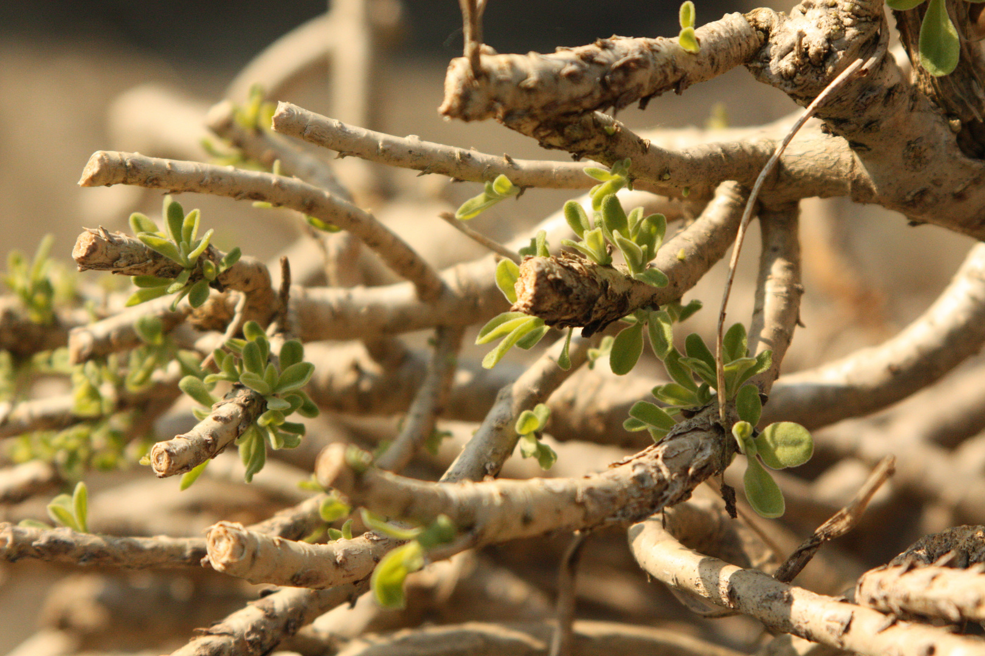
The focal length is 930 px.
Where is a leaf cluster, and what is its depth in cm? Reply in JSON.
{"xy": [179, 254], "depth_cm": 26.4}
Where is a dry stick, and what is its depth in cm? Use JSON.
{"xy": [748, 217], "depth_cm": 24.6}
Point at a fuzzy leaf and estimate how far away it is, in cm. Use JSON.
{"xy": [762, 491], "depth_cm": 22.9}
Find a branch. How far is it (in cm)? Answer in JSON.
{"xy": [271, 195], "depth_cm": 29.2}
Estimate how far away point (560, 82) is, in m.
0.198
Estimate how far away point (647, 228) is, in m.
0.240
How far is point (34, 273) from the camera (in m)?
0.378
